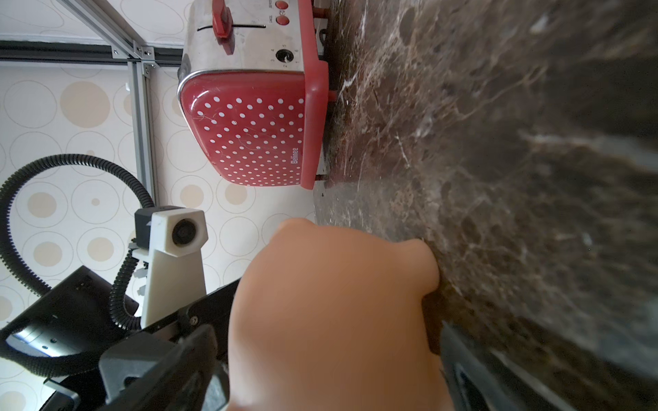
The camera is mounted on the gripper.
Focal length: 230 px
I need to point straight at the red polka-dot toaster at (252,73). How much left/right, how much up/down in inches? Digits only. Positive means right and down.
[-3.4, -3.7]

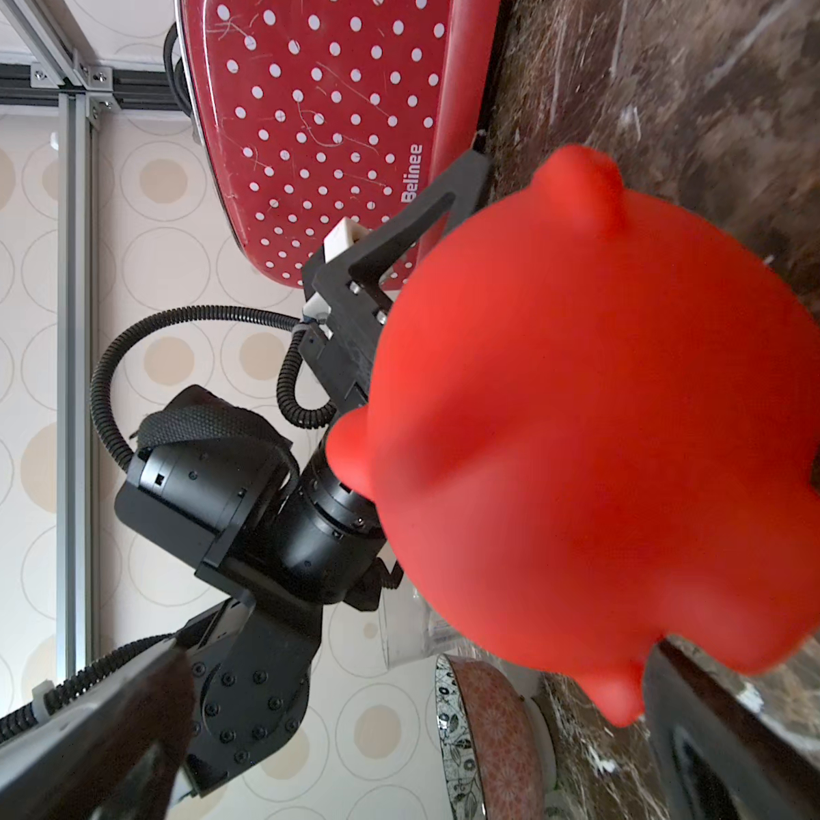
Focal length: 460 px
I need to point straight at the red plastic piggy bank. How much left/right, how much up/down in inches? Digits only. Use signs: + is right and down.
[1.3, -2.1]

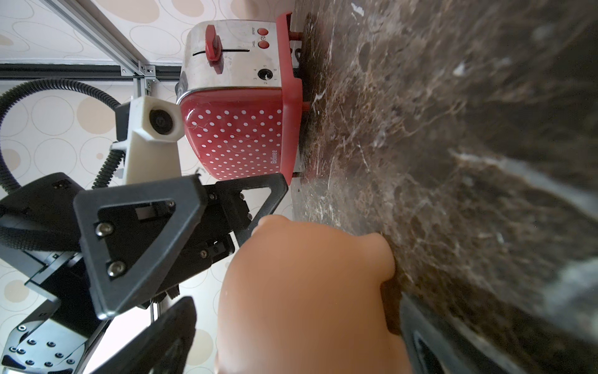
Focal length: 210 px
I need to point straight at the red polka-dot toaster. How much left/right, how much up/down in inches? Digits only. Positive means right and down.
[-3.1, -2.7]

